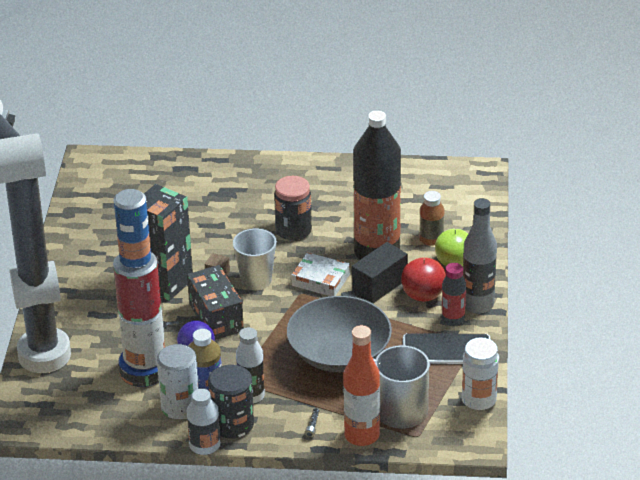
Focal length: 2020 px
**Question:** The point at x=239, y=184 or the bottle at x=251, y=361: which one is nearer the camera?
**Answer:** the bottle at x=251, y=361

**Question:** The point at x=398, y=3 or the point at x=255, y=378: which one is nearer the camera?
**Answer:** the point at x=255, y=378

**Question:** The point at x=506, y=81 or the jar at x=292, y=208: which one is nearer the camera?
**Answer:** the jar at x=292, y=208

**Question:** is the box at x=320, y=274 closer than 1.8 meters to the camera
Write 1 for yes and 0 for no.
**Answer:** 0

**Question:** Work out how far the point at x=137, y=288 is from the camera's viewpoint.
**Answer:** 3.40 meters

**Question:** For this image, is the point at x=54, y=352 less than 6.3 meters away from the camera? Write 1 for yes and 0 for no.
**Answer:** 1

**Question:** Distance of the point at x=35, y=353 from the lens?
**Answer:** 3.56 meters

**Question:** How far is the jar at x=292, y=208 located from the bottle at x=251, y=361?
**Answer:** 0.45 meters

